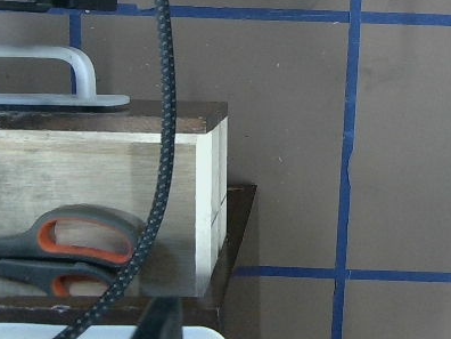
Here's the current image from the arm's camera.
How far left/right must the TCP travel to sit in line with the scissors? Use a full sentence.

The arm's lateral step to align the jaws with the scissors is 16.5 centimetres to the left.

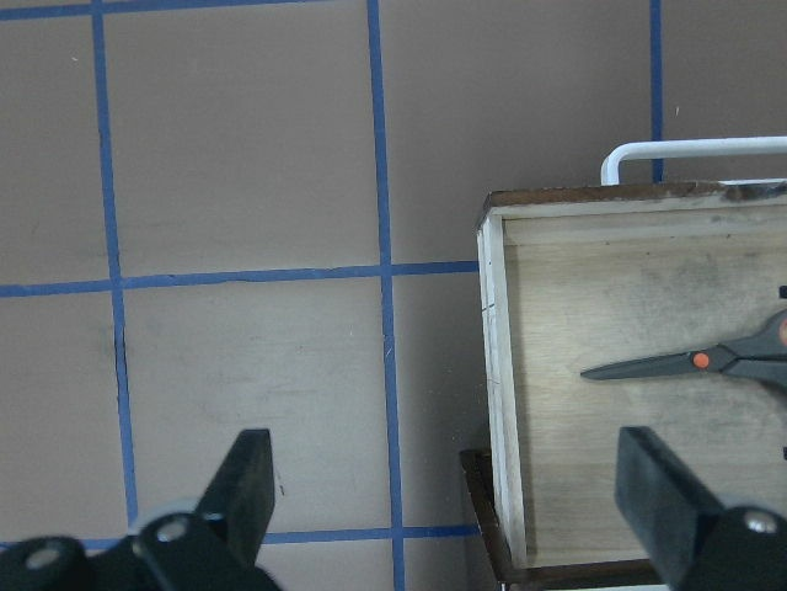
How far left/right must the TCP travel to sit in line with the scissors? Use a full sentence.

The arm's lateral step to align the jaws with the scissors is 22.4 centimetres to the right.

